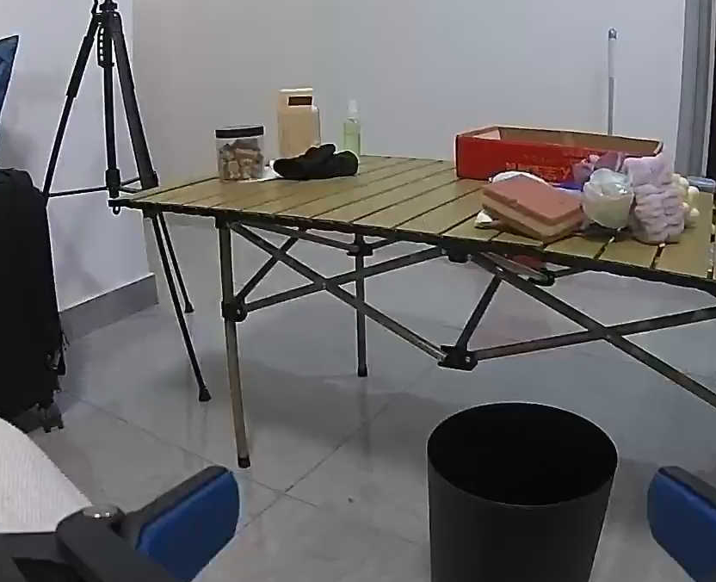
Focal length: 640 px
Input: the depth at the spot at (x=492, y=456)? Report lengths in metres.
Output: 0.81 metres
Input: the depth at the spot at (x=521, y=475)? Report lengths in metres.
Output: 0.82 metres
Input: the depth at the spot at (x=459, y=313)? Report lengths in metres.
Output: 1.85 metres
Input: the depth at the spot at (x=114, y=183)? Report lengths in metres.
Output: 1.48 metres
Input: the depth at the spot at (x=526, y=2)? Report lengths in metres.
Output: 2.11 metres
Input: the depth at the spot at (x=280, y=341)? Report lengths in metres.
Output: 1.70 metres
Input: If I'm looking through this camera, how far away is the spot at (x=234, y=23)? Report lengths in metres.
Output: 2.86 metres
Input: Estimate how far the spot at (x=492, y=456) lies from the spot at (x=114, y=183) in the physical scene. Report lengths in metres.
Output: 1.13 metres
